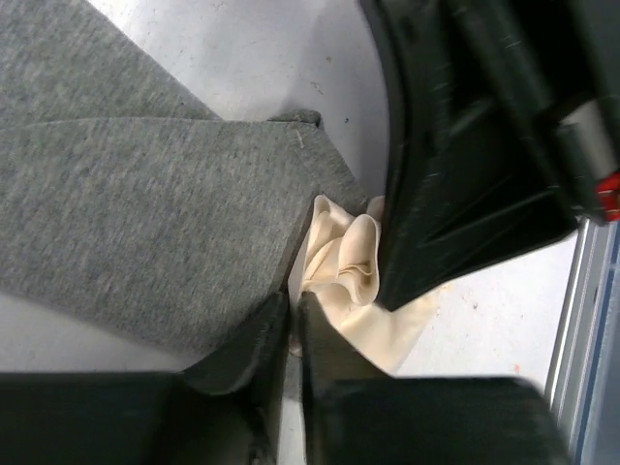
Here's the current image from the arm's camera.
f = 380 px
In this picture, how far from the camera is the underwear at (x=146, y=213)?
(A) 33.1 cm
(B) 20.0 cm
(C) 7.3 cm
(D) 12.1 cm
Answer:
(D) 12.1 cm
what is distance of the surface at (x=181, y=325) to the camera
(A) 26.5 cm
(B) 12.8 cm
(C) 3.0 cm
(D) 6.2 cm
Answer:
(B) 12.8 cm
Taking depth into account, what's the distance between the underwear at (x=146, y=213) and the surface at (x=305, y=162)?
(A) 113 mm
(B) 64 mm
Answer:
(B) 64 mm
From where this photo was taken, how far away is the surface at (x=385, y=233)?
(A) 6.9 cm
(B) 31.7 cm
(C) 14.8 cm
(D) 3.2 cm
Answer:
(C) 14.8 cm
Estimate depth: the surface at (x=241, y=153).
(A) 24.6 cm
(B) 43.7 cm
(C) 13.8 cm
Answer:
(C) 13.8 cm
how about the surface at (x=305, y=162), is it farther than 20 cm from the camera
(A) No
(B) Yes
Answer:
(A) No
